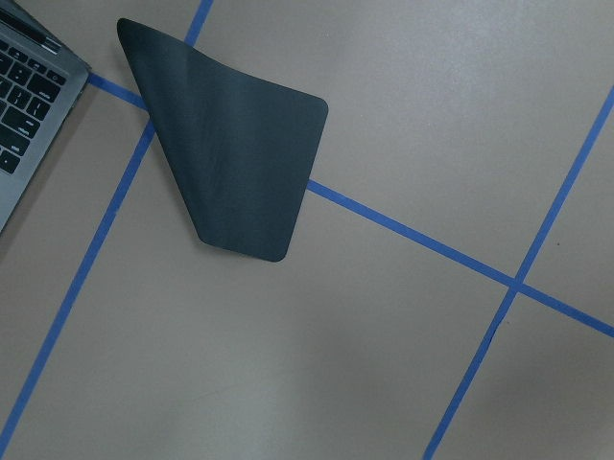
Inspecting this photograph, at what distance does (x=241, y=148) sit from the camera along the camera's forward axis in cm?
41.7

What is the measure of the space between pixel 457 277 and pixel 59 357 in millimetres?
402

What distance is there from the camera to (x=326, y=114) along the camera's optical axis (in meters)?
0.427

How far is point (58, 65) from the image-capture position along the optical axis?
39.9 centimetres

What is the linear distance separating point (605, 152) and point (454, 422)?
31.9 cm

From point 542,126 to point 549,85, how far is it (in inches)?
1.61

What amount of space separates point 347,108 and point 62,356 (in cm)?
36.7

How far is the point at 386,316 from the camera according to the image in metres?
0.448

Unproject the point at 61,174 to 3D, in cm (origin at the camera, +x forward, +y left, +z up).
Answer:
(41.5, 23.1, 5.0)

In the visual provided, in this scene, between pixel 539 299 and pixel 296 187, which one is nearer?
pixel 296 187

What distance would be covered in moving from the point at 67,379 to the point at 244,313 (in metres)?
0.183

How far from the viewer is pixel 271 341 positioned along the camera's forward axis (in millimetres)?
443

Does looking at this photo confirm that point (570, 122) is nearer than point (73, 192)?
No

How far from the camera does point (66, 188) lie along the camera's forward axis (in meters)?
0.416

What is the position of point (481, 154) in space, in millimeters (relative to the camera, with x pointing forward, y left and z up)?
(441, -173, 73)

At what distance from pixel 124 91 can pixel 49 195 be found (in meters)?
0.120

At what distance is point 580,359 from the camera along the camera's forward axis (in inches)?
18.40

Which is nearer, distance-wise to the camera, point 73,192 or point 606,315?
point 73,192

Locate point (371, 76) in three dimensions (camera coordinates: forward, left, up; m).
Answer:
(0.428, -0.062, 0.147)

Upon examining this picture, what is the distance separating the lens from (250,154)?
42.0cm

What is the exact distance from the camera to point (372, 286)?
0.445m
